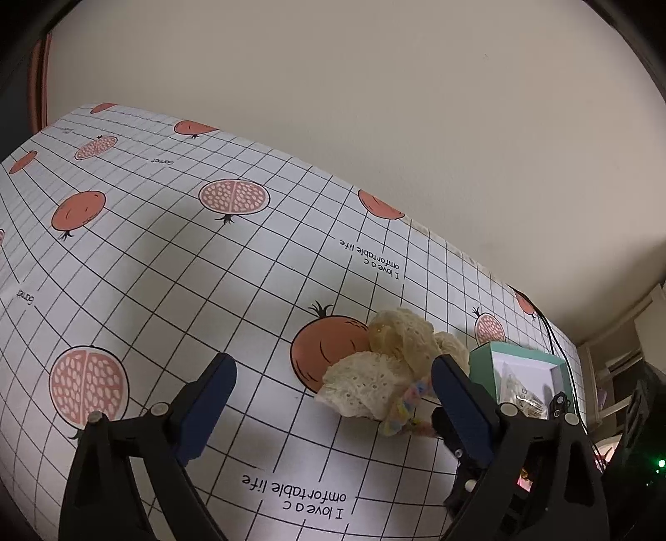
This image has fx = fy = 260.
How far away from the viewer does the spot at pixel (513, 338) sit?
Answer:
275 millimeters
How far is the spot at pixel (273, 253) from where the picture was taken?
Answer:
209 millimeters
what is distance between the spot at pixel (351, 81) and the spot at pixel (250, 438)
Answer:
384 millimeters
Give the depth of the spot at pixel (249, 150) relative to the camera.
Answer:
281 millimeters
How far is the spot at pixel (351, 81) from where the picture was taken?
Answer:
252 millimeters
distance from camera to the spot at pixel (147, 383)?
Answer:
119 millimeters
